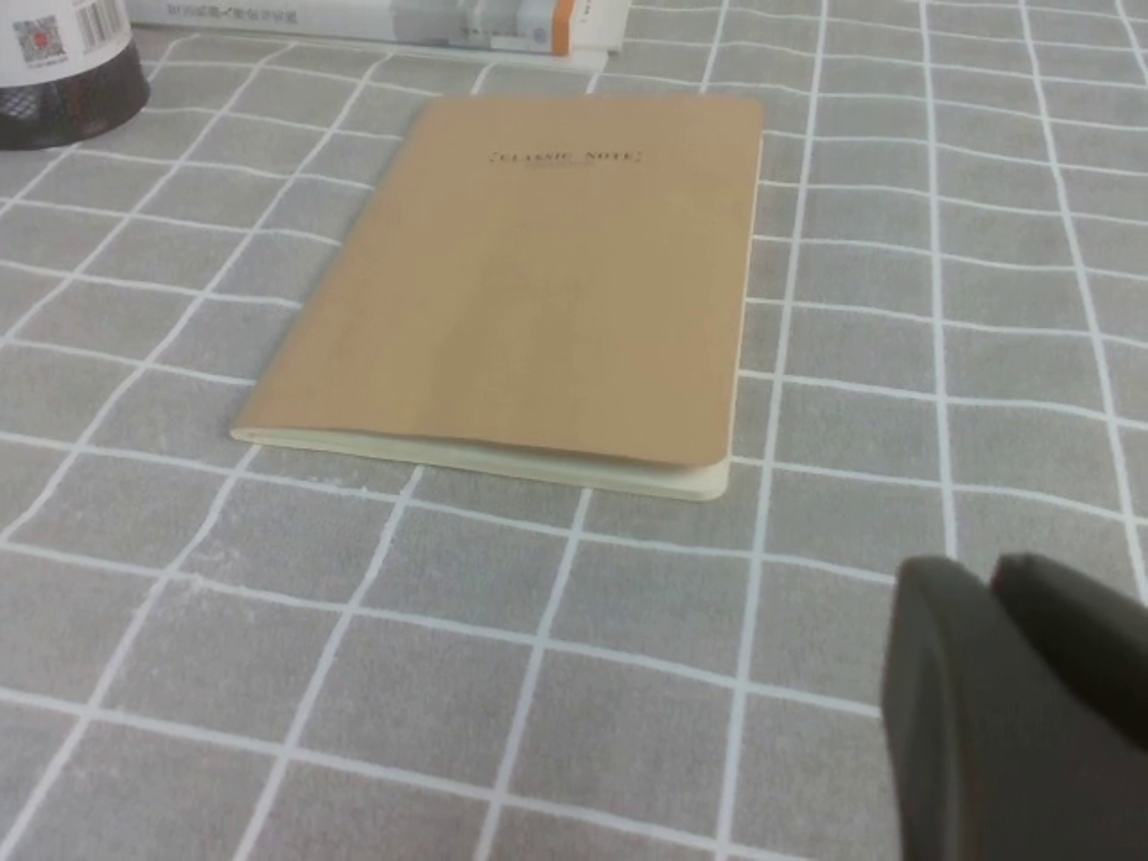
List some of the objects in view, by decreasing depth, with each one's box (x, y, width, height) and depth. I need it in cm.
1. black cylindrical container: [0, 0, 149, 151], 42.2 cm
2. brown notebook: [233, 97, 529, 402], 35.1 cm

